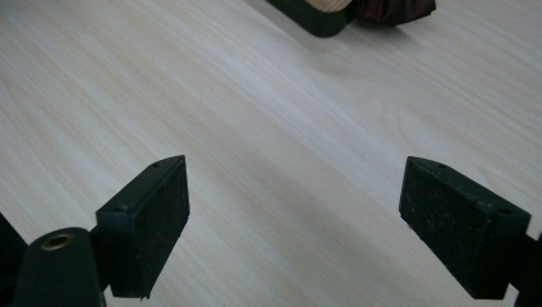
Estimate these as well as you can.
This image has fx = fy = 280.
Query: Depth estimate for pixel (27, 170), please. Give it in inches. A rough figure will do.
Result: 9 inches
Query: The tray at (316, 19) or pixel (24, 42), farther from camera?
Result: pixel (24, 42)
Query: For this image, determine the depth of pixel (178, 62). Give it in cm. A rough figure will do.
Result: 24 centimeters
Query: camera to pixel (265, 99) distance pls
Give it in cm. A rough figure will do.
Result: 23 centimeters
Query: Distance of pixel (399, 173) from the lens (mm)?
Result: 207 millimeters
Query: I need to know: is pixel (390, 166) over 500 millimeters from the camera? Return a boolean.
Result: false
